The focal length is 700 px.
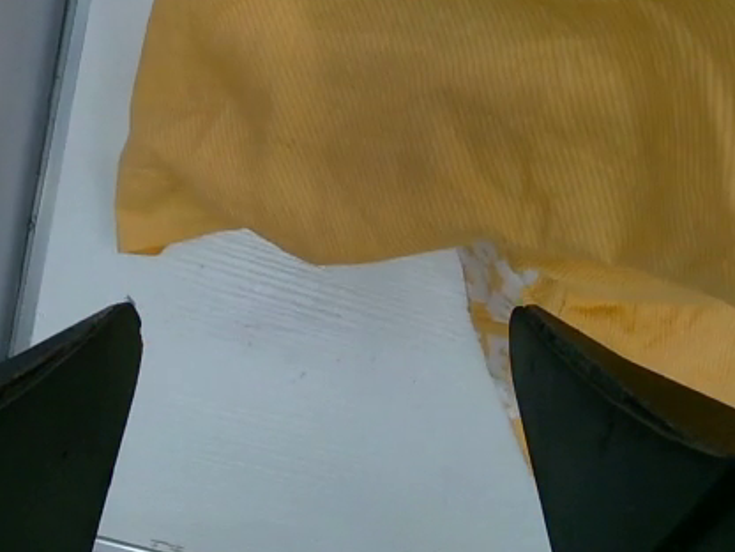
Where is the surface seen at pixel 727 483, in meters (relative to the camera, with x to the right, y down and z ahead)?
(0.033, 0.019, 0.066)

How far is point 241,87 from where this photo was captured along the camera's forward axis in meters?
0.260

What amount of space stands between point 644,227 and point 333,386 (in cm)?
19.8

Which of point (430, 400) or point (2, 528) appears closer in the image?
point (2, 528)

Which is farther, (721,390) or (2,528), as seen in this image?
(721,390)

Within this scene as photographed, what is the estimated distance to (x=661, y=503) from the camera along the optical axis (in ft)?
0.261

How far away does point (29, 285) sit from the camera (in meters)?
0.357

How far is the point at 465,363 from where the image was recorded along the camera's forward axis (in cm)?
36.6

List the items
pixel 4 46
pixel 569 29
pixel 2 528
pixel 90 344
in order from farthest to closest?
1. pixel 4 46
2. pixel 569 29
3. pixel 90 344
4. pixel 2 528

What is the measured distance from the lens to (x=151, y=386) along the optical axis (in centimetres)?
37.1

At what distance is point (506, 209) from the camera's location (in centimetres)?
23.9

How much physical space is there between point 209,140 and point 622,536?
0.226 metres

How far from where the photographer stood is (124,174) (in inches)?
12.45

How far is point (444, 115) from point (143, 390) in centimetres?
23.0

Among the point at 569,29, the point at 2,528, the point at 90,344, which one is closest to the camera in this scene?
the point at 2,528

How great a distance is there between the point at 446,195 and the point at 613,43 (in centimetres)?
7.6

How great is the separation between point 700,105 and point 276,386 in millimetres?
253

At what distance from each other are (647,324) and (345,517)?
7.56 inches

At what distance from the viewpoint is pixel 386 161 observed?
249 mm

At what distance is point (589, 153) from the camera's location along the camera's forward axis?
217mm

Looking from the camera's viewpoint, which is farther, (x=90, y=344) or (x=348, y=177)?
(x=348, y=177)

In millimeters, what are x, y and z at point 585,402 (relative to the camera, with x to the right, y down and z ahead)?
(32, 18, 104)

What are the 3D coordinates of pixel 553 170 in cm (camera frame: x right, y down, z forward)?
(6.0, -3.4, 22.5)
